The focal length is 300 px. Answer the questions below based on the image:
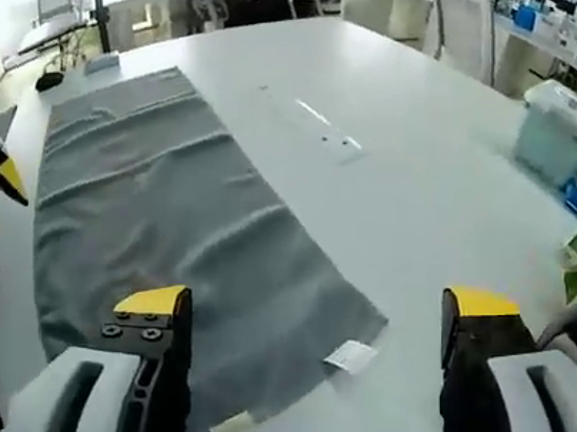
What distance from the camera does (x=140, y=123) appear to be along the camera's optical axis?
0.47 meters

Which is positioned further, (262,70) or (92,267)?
(262,70)

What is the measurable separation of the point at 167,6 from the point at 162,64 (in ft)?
7.75

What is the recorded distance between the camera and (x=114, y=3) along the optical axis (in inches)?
60.10

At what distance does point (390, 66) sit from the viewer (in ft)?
2.26

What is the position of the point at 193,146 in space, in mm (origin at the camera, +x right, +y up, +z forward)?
(-146, 102, 436)

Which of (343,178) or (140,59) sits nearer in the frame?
(343,178)

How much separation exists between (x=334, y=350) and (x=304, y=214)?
16.7 cm

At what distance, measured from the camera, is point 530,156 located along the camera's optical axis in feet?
1.40

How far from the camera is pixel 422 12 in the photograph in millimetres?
2668

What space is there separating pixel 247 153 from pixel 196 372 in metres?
0.31

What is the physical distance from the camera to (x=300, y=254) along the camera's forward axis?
0.33 metres

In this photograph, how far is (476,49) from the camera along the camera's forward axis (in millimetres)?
750

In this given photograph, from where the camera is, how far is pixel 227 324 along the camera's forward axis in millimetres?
273

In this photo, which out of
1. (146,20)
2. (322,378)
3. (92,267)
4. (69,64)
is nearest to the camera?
(322,378)

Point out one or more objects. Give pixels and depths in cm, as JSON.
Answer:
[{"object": "towel", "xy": [170, 210], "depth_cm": 35.4}, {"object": "small white label", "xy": [350, 358], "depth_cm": 25.4}]

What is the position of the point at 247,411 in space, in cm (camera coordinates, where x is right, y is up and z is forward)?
(-3.7, -17.2, 22.0)

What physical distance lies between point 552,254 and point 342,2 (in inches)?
139.86
